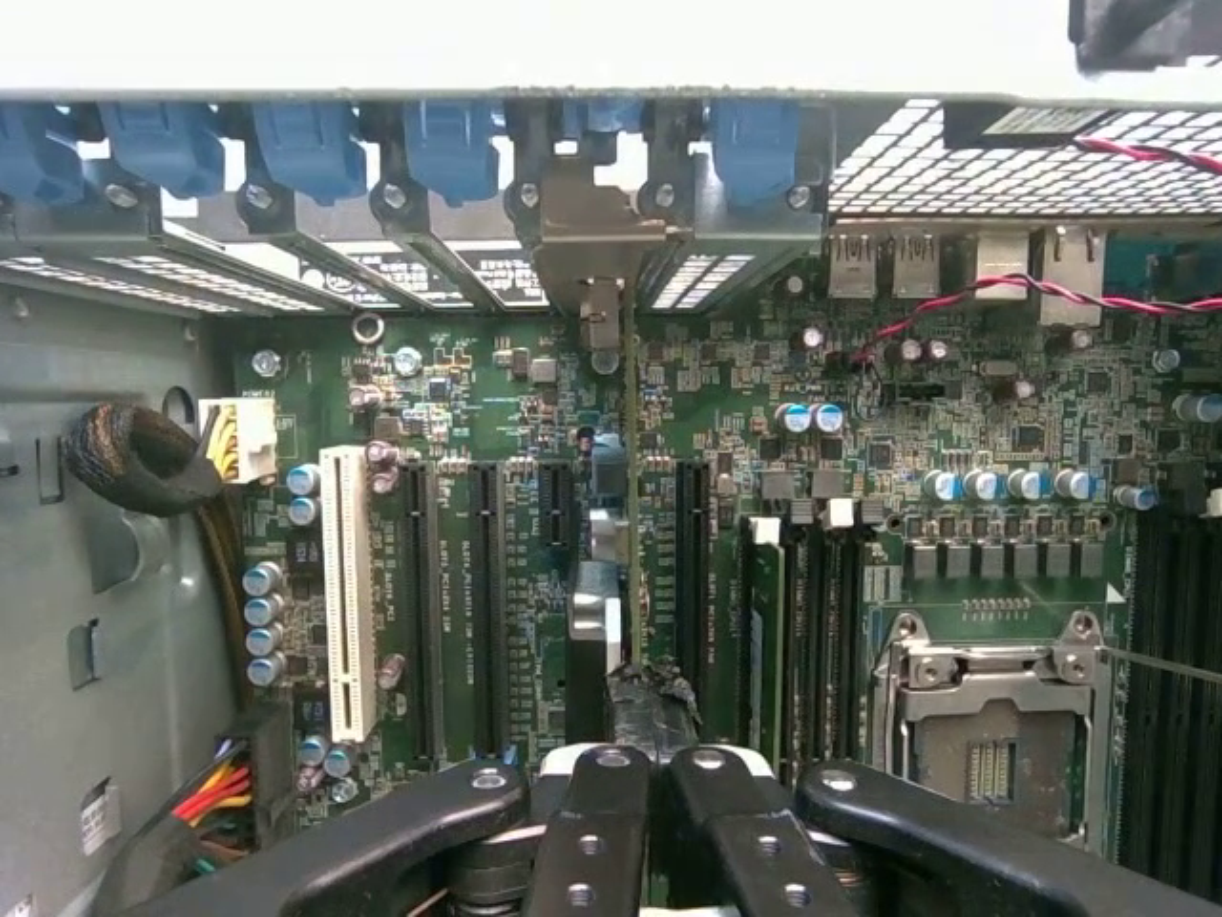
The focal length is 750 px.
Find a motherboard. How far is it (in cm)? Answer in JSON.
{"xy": [867, 539], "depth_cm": 21.8}
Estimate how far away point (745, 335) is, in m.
0.223
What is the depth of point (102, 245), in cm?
11.6
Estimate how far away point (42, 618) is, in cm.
15.6
